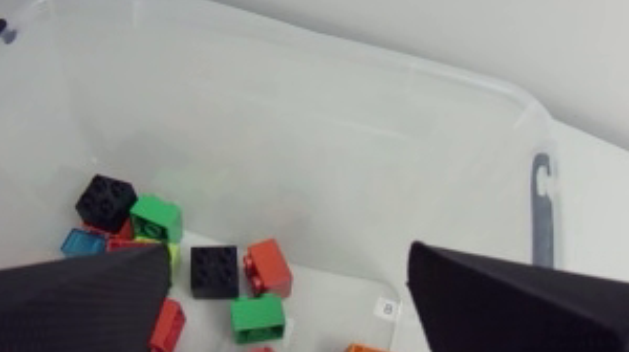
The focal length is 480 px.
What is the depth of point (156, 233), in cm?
31.7
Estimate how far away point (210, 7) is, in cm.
54.3
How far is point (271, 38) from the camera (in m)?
0.222
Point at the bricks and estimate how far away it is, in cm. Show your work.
Pixel: (269, 267)
Endpoints: (258, 241), (275, 293)
Span in pixels = √((275 - 258)² + (293 - 241)²) = 55 px
True span ≈ 3.5 cm
Depth = focal length · true span / span in pixels = 480 · 3.5 / 55 = 30.5 cm
